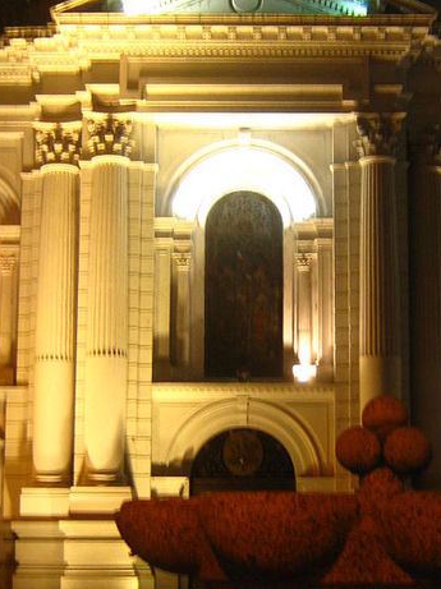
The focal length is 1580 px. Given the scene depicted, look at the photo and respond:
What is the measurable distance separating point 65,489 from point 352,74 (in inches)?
430

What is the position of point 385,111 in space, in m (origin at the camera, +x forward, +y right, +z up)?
(34.39, 3.59, 3.99)

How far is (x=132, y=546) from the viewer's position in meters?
10.8

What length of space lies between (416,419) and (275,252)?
5174 mm

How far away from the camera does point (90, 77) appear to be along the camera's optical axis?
114 feet

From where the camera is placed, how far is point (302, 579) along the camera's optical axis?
999cm

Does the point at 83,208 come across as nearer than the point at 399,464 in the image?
No

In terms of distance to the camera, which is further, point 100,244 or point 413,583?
point 100,244

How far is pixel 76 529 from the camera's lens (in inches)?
1288

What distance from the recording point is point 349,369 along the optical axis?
34277 millimetres

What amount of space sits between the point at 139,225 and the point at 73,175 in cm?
184

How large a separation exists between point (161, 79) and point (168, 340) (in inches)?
227

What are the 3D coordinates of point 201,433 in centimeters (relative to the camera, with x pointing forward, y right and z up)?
(3479, -42, -305)

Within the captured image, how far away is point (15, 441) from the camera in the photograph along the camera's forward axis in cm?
3513

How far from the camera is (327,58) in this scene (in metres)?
34.8

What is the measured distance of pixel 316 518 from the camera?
9.72m

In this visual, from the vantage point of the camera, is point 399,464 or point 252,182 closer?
point 399,464

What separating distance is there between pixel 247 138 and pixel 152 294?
4.10 meters

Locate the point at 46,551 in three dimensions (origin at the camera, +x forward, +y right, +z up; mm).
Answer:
(33147, -3612, -5344)

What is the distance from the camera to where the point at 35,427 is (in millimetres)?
34360

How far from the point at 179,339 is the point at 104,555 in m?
5.54
